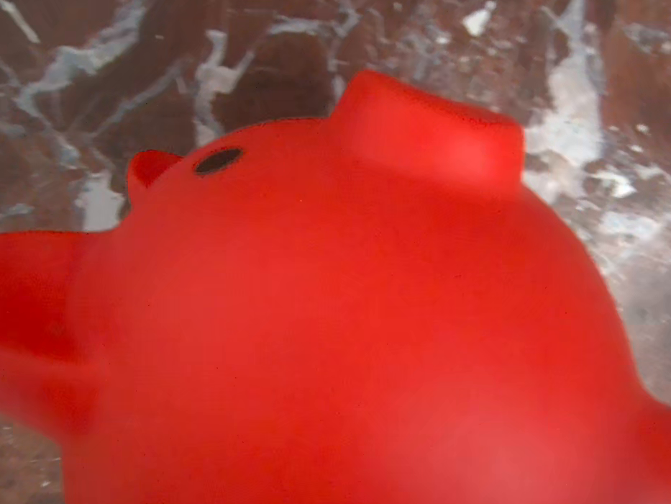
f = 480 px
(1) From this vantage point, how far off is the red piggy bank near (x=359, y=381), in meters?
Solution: 0.053 m
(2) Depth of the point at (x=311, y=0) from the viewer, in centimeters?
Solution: 13.4 cm
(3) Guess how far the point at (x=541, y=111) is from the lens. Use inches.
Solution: 5.5 in
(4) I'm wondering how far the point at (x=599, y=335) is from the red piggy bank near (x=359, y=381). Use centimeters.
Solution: 3.3 cm
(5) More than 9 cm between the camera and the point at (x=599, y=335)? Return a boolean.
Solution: false
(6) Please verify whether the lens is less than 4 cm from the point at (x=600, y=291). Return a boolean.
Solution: false
